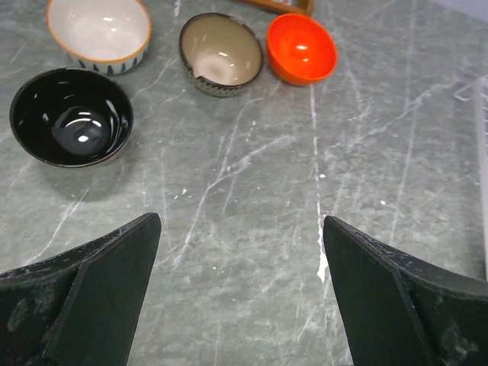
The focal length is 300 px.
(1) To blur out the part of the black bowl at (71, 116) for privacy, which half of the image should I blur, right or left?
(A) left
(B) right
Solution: A
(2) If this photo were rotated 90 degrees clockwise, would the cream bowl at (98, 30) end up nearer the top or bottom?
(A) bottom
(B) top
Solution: B
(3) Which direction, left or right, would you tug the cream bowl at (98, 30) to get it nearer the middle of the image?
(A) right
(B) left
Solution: A
